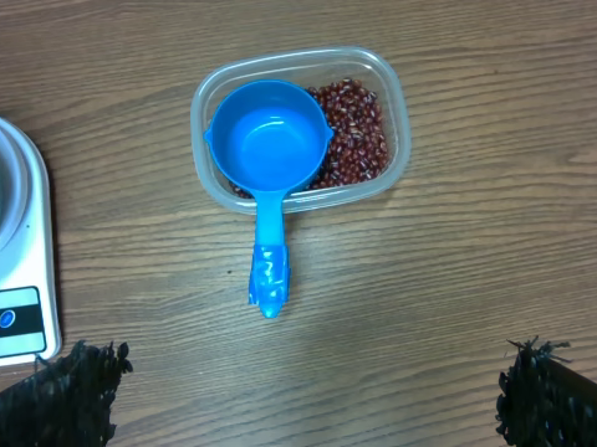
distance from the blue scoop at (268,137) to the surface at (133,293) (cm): 18
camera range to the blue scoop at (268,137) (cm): 34
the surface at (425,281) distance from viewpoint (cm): 35
